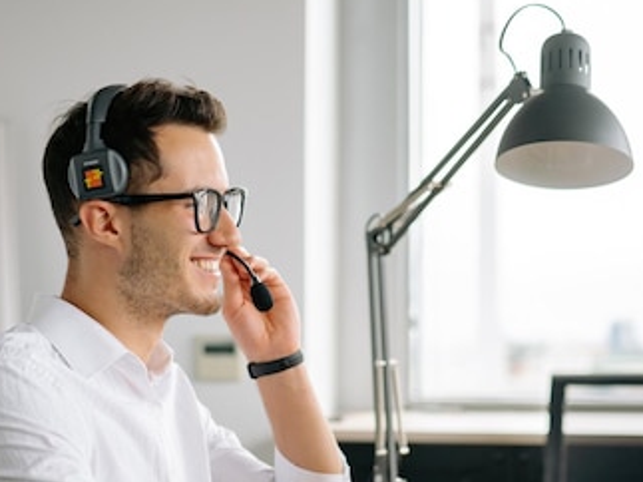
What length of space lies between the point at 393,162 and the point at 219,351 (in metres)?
0.74

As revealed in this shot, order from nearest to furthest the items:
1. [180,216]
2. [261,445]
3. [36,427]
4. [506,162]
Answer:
[36,427] → [180,216] → [506,162] → [261,445]

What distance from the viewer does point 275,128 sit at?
278 cm

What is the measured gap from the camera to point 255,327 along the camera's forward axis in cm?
169

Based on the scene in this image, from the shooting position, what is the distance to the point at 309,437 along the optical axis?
1625 millimetres

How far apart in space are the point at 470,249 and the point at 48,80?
1.14 metres

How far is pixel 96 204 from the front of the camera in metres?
1.48

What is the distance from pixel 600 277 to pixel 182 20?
48.5 inches

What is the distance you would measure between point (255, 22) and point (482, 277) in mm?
890

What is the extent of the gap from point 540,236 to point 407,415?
58cm

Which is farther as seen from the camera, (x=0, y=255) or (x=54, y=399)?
(x=0, y=255)

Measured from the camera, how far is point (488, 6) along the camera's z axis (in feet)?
10.5

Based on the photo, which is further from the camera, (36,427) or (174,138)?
(174,138)

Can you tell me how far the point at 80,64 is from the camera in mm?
2914

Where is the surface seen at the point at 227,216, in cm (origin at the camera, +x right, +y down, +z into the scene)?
(-12, -3, 152)

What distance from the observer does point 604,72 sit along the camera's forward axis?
312cm

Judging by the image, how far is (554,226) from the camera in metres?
3.12

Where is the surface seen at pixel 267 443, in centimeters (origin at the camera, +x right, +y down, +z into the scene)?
(-12, 45, 269)

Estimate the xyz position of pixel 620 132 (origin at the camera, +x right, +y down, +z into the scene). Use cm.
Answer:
(42, -15, 172)

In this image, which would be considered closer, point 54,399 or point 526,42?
point 54,399

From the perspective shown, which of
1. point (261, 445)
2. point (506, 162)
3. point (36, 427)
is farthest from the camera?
point (261, 445)

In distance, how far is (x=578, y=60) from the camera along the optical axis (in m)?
1.76

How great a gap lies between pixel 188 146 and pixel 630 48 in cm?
191
